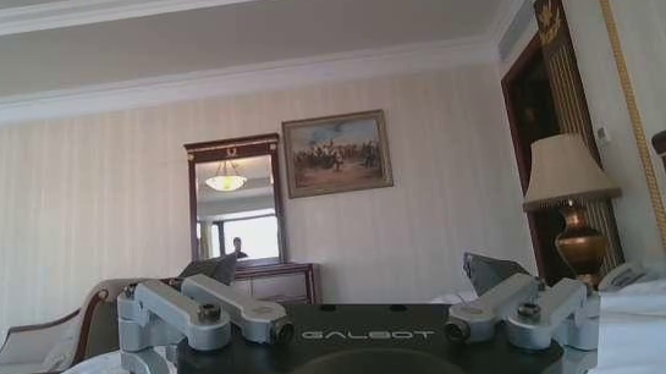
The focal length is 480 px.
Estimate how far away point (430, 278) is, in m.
3.401
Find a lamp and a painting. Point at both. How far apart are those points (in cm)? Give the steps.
Lamp: at (572, 192), depth: about 208.3 cm
Painting: at (336, 153), depth: about 366.6 cm
Gap in the image plane: about 101.7 cm
Depth gap = 366.6 - 208.3 = 158.3 cm
Total distance = sqrt(gap in the image plane^2 + depth gap^2) = sqrt(101.7^2 + 158.3^2) = 188.2 cm
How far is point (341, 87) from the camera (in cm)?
379.7
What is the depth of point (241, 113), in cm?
380.8
